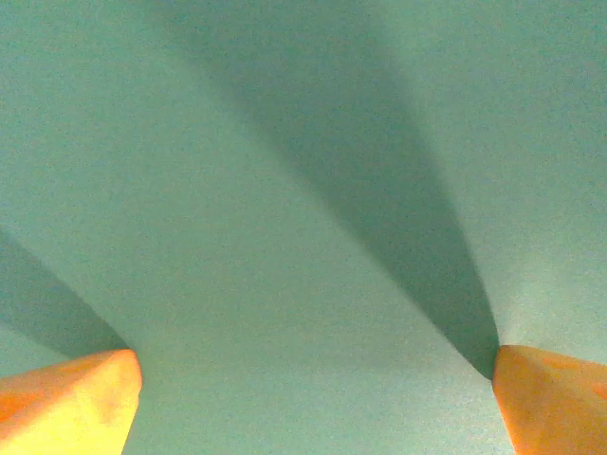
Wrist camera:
Question: So how far away from us is the spot at pixel column 574, row 175 in this picture? Measure in cm.
Answer: 7.7 cm

Question: Is the spot at pixel column 545, row 330 out past 4.7 cm from the camera?
Answer: yep

Question: From where this photo was taken, how far away is the spot at pixel column 208, row 293? Measure in cm.
Answer: 8.6 cm

